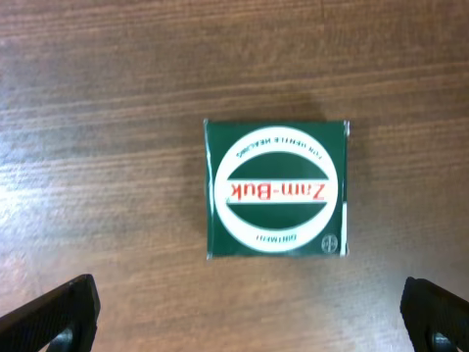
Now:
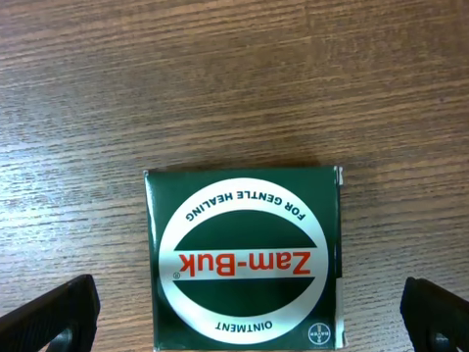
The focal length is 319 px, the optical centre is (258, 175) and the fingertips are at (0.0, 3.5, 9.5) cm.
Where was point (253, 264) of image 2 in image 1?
[284, 191]
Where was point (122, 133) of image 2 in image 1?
[173, 95]
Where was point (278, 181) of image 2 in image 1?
[304, 130]
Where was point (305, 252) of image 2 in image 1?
[322, 183]
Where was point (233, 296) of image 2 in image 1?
[269, 215]
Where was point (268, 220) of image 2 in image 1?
[296, 159]
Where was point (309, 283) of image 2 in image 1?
[324, 206]
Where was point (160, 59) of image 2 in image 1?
[205, 36]
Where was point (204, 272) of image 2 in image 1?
[248, 196]
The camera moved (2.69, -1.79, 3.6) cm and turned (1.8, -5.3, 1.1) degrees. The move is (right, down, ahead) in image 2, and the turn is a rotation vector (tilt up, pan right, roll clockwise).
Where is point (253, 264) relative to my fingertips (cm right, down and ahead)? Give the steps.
Same point in image 1: (284, 191)
Lens distortion: small
Without the rotation = (284, 191) rotated by (-1.8, 5.3, -1.1) degrees = (315, 201)
Parallax in y = 201 - 264 = -63 px
Pixels from centre = 201 - 175 = 26 px
Depth = (focal length * move down - pixels from centre * move ahead) / parallax = (319 * (-1.79) - 26 * 3.6) / (-63) = (-571.01 - 93.6) / (-63) = -664.61 / (-63) = 10.5 cm
Right of the camera = (x - centre x) * depth / focal length = (253 - 258) * 10.5 / 319 = -0.2 cm
Down from the camera = (y - centre y) * depth / focal length = (264 - 175) * 10.5 / 319 = 2.9 cm
From the fingertips = (right, down, depth) - fingertips = (-0.2, 2.9, 10.5) - (0.0, 3.5, 9.5) = (-0.2, -0.6, 1.0) cm
Between the fingers? maybe
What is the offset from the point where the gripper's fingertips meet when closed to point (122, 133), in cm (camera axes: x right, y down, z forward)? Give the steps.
Same point in image 1: (173, 95)
Lens distortion: small
Without the rotation = (173, 95) rotated by (-1.8, 5.3, -1.1) degrees = (203, 108)
Parallax in x = 203 - 122 = 81 px
Pixels from centre = 203 - 258 = -55 px
Depth = (focal length * move right - pixels from centre * move ahead) / parallax = (319 * 2.69 - (-55) * 3.6) / 81 = (858.11 - (-198)) / 81 = 1056.11 / 81 = 13.0 cm
Right of the camera = (x - centre x) * depth / focal length = (122 - 258) * 13.0 / 319 = -5.5 cm
Down from the camera = (y - centre y) * depth / focal length = (133 - 175) * 13.0 / 319 = -1.7 cm
From the fingertips = (right, down, depth) - fingertips = (-5.5, -1.7, 13.0) - (0.0, 3.5, 9.5) = (-5.5, -5.2, 3.5) cm
Between the fingers? no
